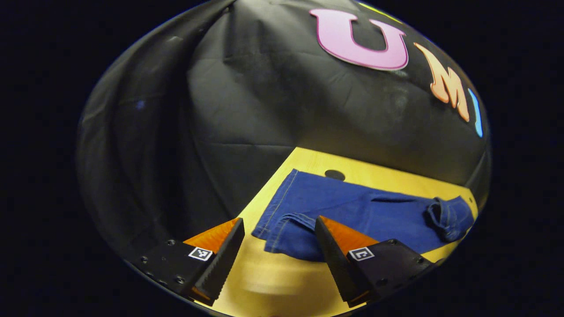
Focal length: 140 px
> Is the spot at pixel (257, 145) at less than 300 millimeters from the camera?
No.
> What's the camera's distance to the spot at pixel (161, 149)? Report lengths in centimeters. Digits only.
34.5
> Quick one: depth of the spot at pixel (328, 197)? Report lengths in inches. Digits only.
9.2
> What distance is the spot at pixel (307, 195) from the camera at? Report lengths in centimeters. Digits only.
24.0
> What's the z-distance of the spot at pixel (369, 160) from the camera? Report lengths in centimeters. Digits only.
40.1
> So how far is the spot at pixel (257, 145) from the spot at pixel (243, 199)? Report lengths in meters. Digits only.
0.289
